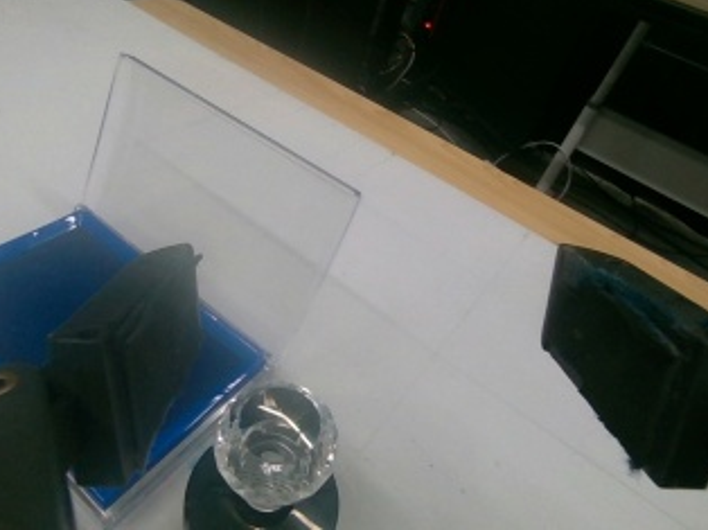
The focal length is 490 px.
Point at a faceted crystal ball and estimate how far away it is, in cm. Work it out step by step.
Pixel: (276, 445)
Opposite edges: (233, 402), (320, 488)
Apparent span = sqrt((320 - 233)**2 + (488 - 402)**2) = 122 px
Real span ~ 3.3 cm
Distance from the camera = focal length * real span / apparent span = 490 * 3.3 / 122 = 13.3 cm
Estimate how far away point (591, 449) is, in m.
0.233
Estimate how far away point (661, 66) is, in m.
1.311
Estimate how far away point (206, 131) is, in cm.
21.9
